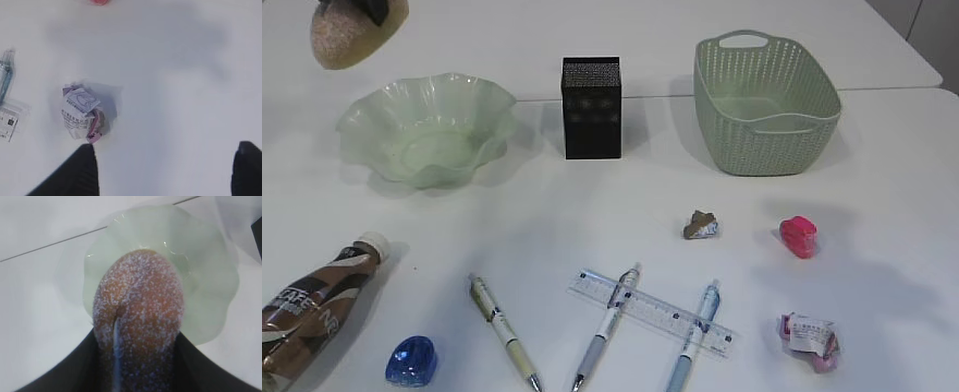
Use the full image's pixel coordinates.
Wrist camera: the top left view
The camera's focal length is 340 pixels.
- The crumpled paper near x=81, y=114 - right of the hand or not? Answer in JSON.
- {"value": false}
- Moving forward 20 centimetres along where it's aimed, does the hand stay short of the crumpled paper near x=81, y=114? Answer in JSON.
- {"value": false}
